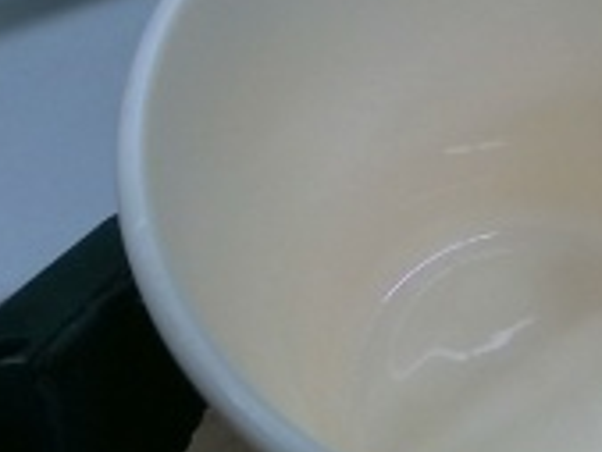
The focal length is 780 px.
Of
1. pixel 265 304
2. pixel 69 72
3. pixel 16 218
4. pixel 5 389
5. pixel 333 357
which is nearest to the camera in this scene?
pixel 5 389

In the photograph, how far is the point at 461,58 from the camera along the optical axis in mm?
112

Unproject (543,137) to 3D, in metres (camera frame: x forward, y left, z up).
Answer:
(0.129, -0.042, 0.015)

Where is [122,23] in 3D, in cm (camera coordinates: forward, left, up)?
(23.7, 5.0, 5.9)

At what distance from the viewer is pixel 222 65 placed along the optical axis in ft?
0.28

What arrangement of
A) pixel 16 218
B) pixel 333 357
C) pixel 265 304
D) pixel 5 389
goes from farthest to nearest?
1. pixel 16 218
2. pixel 333 357
3. pixel 265 304
4. pixel 5 389

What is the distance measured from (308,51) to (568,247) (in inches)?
2.87

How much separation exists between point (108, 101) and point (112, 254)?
149 millimetres

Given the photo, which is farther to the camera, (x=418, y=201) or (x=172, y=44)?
(x=418, y=201)

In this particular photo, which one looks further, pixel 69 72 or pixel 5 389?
pixel 69 72

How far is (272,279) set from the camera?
100 millimetres

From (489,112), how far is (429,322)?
0.134ft

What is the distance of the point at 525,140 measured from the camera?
0.427 ft

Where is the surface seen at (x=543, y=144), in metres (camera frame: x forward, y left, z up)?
(0.130, -0.042, 0.014)

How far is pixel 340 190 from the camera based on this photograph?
0.376 feet

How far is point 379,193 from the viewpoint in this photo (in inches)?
4.93

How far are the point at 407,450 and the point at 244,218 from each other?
0.182ft

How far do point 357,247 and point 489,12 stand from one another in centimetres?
4.4

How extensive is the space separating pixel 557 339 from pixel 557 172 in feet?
0.10

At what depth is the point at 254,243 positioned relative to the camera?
0.312 ft

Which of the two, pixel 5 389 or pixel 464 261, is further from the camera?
pixel 464 261

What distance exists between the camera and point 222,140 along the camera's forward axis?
0.09 meters

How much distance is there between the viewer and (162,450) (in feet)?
0.28
